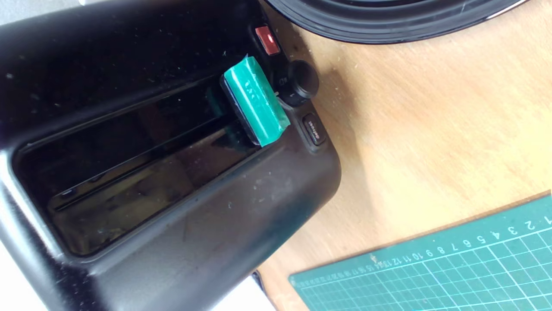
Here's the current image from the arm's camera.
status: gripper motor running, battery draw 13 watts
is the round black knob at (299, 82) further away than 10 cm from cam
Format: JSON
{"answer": true}
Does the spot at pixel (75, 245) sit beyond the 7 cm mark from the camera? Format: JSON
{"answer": true}
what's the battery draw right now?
13 watts
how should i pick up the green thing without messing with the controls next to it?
grip it gently by its sides and lift it straight up, keeping clear of the knob and buttons beside it.
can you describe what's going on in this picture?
a glossy black appliance that looks like a toaster takes up the left side, with a shiny green block-like piece near the end of its long slot. a green gridded mat with white numbers lies at the lower right, and the curved edge of something round and black shows at the top.
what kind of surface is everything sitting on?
it's a light brown surface that looks like wood.
